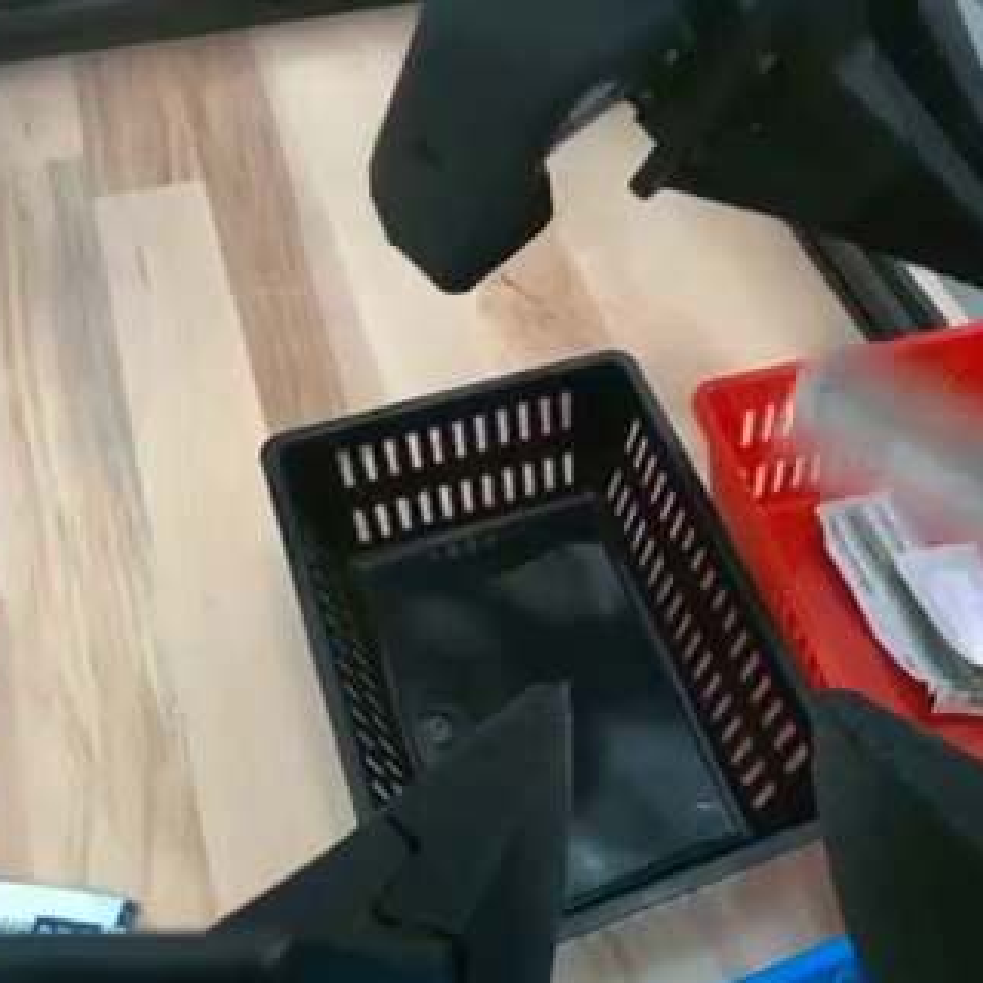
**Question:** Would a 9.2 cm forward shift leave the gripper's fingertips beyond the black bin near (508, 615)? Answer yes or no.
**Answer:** No

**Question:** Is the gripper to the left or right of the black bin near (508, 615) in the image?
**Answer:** right

